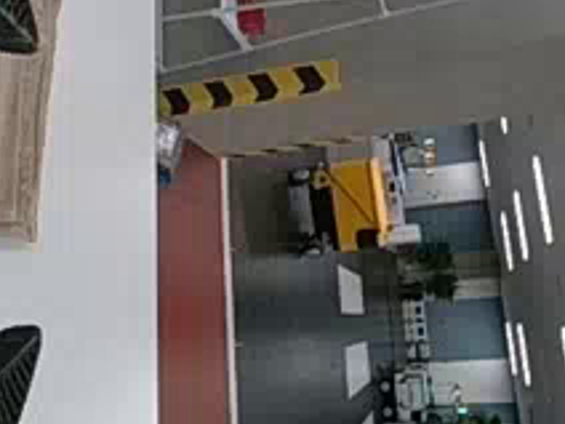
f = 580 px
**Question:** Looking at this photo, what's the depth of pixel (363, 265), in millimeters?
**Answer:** 8821

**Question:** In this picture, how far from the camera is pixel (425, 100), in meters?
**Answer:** 2.459

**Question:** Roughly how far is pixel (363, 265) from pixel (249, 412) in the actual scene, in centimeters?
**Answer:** 566.0

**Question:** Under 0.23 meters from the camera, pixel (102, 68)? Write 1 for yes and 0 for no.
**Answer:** 0

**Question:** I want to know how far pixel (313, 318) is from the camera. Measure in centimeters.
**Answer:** 521.3

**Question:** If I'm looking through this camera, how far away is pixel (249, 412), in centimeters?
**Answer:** 335.0

